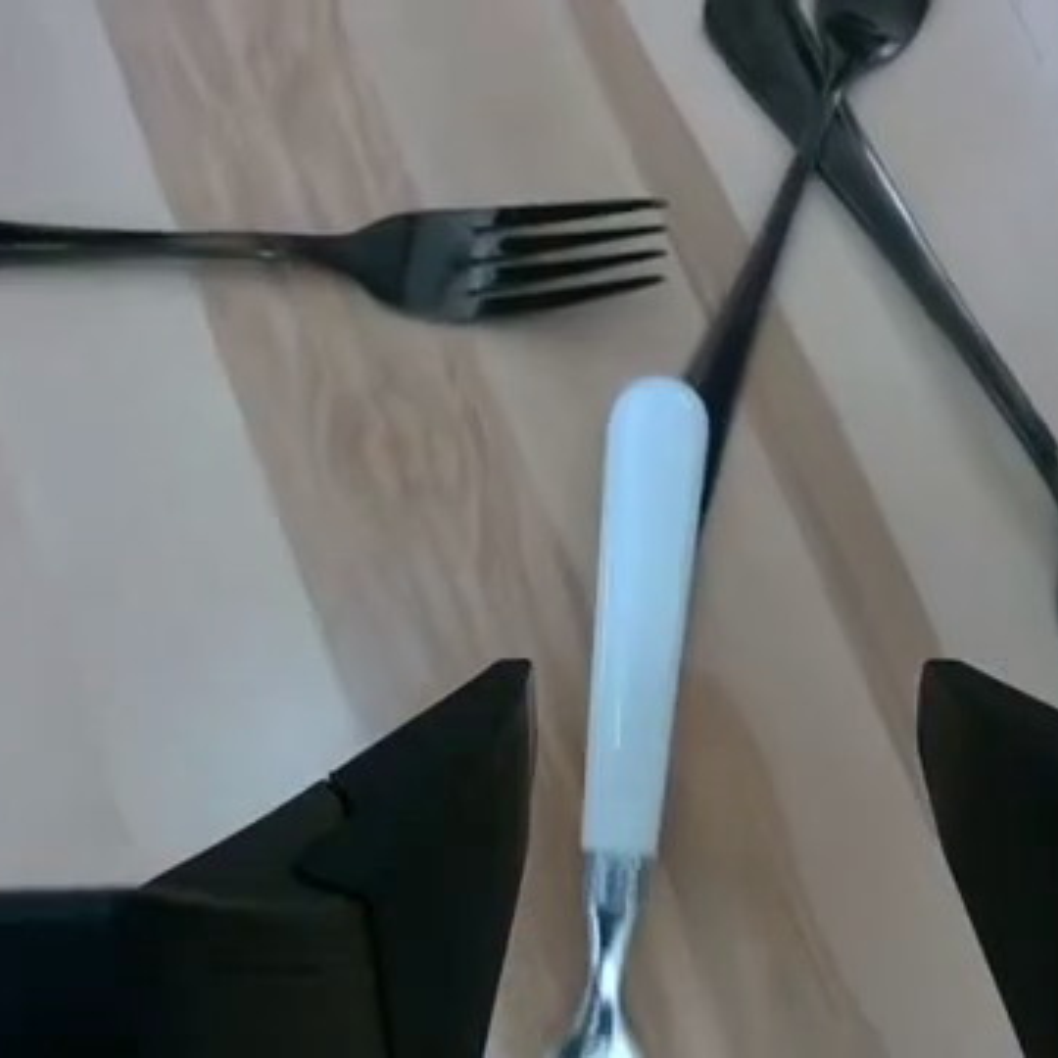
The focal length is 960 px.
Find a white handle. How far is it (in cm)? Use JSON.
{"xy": [662, 424], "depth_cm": 17.5}
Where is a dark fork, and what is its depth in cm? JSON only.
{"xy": [459, 265], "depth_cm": 18.6}
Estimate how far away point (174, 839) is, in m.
0.168
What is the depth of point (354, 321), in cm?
18.5
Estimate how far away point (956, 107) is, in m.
0.199
